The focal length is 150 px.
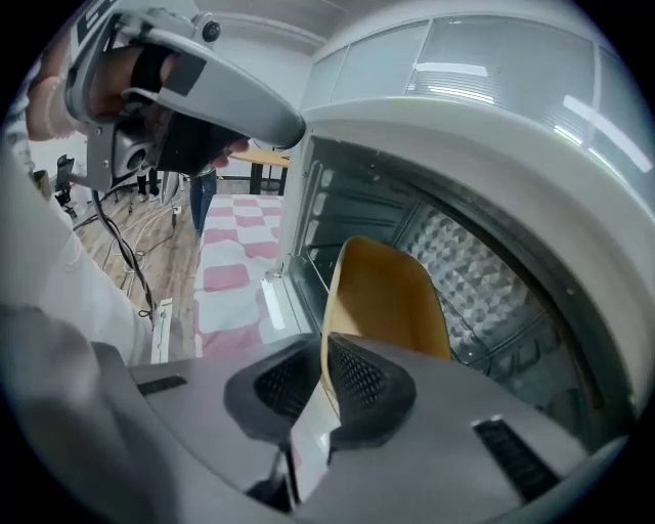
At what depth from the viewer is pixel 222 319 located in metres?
0.194

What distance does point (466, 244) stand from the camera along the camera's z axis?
210 millimetres

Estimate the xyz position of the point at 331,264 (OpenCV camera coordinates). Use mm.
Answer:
(5, 11, 295)

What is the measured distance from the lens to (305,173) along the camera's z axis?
0.164 metres

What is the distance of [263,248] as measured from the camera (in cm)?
34.2

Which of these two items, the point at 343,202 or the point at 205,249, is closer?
the point at 343,202

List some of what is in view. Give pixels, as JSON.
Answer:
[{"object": "open microwave", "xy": [492, 164]}, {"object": "yellow container", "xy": [388, 297]}]

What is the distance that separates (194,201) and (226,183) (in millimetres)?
1414

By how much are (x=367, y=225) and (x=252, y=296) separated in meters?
0.236

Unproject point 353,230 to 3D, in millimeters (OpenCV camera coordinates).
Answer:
(43, -49, 262)

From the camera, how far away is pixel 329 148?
152mm

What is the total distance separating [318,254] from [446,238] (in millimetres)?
235

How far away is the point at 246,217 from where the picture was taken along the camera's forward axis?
0.413m

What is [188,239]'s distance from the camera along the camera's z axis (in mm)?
1163

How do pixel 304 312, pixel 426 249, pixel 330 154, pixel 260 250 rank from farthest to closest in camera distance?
pixel 260 250
pixel 426 249
pixel 304 312
pixel 330 154

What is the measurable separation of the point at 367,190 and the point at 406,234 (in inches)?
6.15

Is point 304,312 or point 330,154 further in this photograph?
point 304,312

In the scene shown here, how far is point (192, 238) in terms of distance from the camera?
1.187 m
